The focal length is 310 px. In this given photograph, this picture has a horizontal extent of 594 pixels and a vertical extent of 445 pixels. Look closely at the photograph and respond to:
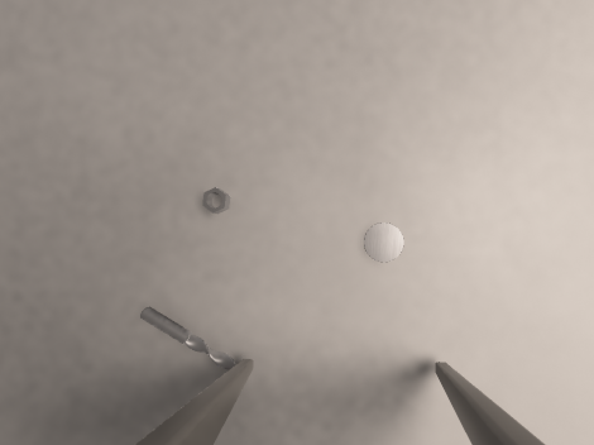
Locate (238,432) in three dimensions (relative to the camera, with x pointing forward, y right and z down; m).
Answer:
(0.183, -0.033, 0.123)

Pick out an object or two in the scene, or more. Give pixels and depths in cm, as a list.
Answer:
- nut (209, 200): 19.1 cm
- coin (383, 242): 17.2 cm

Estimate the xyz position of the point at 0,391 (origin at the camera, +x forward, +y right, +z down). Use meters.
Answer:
(0.213, -0.176, 0.103)

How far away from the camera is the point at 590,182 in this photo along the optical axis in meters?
0.154

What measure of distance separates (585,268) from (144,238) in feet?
0.830

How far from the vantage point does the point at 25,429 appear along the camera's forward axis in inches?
8.19

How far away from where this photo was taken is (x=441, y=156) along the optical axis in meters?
0.170

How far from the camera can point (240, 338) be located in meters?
0.186

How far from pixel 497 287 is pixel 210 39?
0.220m

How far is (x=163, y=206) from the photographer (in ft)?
0.656

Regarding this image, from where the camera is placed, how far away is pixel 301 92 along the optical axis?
0.617 feet

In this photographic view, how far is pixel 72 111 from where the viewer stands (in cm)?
21.5

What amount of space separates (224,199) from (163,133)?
57mm

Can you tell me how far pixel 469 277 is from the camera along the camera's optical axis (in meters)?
0.163

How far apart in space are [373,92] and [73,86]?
0.593 feet
